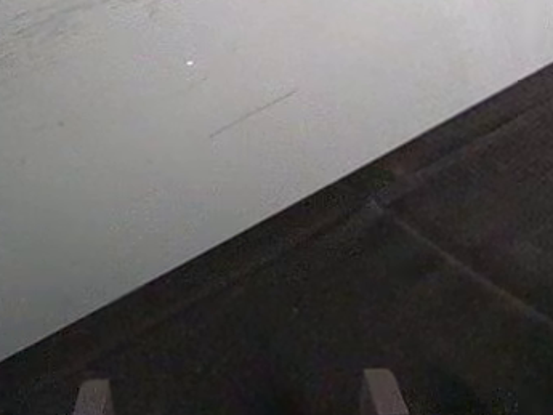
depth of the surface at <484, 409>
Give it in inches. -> About 11.7 in
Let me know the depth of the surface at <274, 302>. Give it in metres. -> About 0.385 m
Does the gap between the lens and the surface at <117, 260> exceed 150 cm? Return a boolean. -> False
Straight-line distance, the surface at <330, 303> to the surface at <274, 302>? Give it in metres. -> About 0.035 m
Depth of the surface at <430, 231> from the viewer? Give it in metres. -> About 0.396 m
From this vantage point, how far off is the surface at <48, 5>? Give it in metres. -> About 0.612 m
